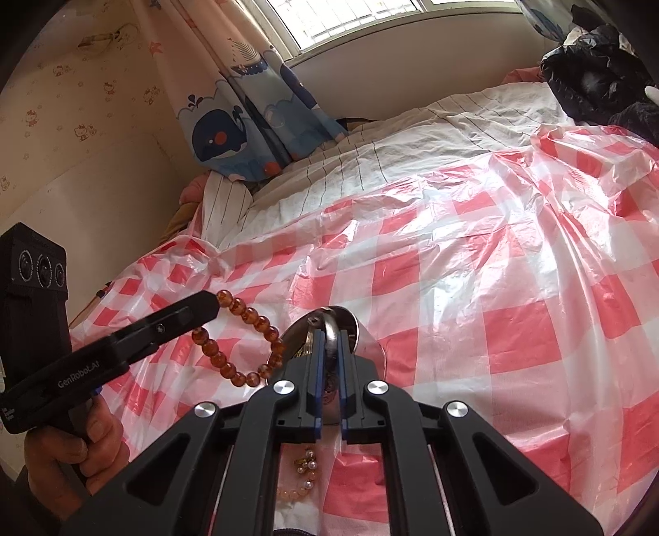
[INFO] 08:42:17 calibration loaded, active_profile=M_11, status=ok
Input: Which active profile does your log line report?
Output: M_11
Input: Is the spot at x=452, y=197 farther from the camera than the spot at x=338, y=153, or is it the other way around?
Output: the spot at x=338, y=153
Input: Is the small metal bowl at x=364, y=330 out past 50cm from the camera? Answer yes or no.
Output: no
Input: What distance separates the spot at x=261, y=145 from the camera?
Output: 80.5cm
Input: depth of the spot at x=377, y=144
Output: 64.7cm
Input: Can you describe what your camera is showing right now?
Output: A black gripper reaches over a surface covered with a shiny red and white checked plastic sheet, with a string of brown beads and a metal container near its jaws. A hand holds a black device on the left. Behind are striped bedding, a curtain with a whale pattern and a bright window.
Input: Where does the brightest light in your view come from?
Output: The window at the top.
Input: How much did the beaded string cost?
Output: I can't tell that from the image.
